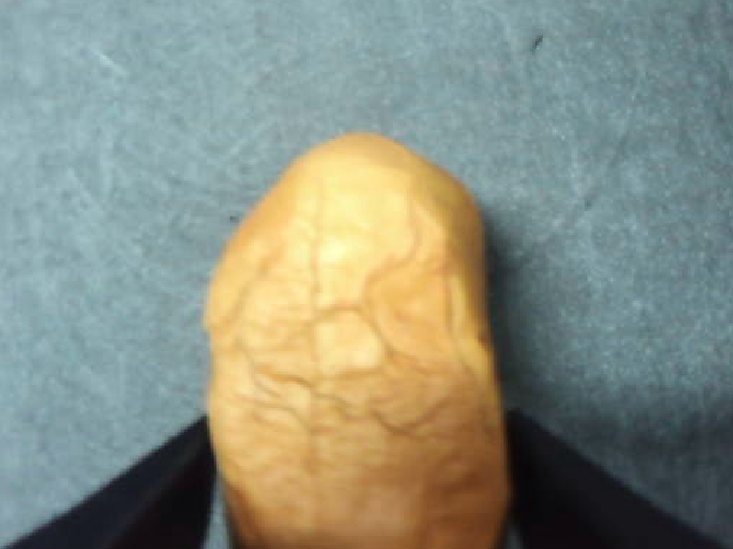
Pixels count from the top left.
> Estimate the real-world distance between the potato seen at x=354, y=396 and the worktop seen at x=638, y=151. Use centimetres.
approximately 9.5 cm
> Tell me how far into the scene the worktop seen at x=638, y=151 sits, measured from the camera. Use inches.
approximately 5.9 in
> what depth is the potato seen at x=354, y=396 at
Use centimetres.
approximately 9.3 cm
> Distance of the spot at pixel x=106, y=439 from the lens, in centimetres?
approximately 14.4 cm
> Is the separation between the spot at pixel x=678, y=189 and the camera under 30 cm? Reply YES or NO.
YES
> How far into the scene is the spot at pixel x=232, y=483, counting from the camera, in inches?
approximately 3.8 in
